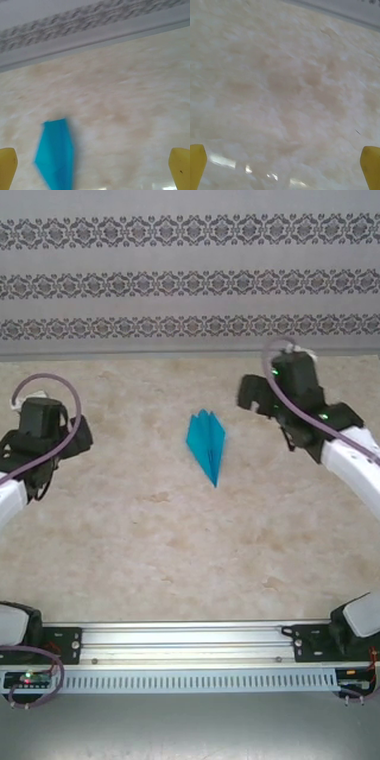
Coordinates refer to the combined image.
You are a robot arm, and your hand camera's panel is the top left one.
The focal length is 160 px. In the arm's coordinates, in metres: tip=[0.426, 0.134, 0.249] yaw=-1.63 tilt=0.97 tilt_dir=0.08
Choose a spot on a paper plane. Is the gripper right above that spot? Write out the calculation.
Paper plane: pixel (57, 154)
Spot straight below the gripper: (117, 173)
Offset right in the picture ≈ -0.117 m
Offset up in the picture ≈ 0.034 m
Picture right, in the arm's axes = (cos(yaw), sin(yaw)) = (cos(-1.63), sin(-1.63)) = (-0.059, -0.998)
Picture up, in the arm's axes = (-sin(yaw), cos(yaw)) = (0.998, -0.059)
Move = offset right × picture right + offset up × picture up = -0.117 × (-0.059, -0.998) + 0.034 × (0.998, -0.059) = (0.041, 0.115) m
Goal = tip + move = (0.426, 0.134) + (0.041, 0.115) = (0.467, 0.249) m
Distance to move = √(0.041² + 0.115²) = 0.122 m
Lined up (within 0.02 m)? 0.122 ≥ 0.02, so no
